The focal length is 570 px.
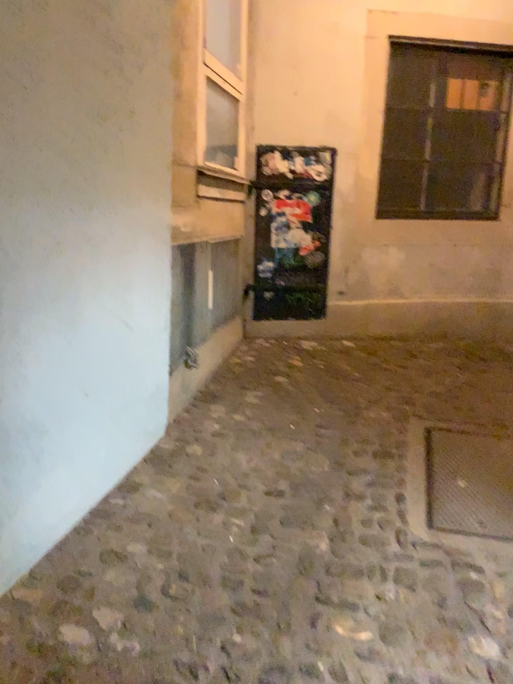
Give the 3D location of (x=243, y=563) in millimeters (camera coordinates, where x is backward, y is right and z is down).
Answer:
(-1920, -42, 779)

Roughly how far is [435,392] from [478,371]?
61cm

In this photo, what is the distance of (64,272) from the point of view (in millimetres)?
1820

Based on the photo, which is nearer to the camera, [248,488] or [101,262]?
[101,262]

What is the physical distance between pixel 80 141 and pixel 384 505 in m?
1.75

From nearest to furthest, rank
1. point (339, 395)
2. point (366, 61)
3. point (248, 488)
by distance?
1. point (248, 488)
2. point (339, 395)
3. point (366, 61)

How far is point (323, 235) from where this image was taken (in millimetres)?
4207

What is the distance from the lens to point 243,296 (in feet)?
13.4

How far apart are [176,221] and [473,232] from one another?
9.04ft

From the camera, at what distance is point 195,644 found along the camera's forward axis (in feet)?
5.22

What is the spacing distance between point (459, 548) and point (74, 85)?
2.01 meters

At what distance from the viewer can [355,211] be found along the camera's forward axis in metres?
4.20

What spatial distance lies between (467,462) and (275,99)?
2.73 metres

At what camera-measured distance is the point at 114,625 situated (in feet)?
5.36

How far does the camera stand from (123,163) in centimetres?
207

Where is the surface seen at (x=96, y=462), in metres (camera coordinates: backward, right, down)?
(-2.10, -0.59, 0.48)

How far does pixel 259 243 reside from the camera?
13.6ft

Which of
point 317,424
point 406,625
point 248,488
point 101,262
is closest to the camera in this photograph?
point 406,625

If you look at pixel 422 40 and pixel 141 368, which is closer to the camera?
pixel 141 368

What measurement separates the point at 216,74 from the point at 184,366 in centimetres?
161

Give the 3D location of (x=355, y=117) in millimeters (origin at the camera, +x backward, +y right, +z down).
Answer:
(-4043, 715, -1551)

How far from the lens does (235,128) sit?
385 centimetres

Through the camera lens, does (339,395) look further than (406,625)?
Yes
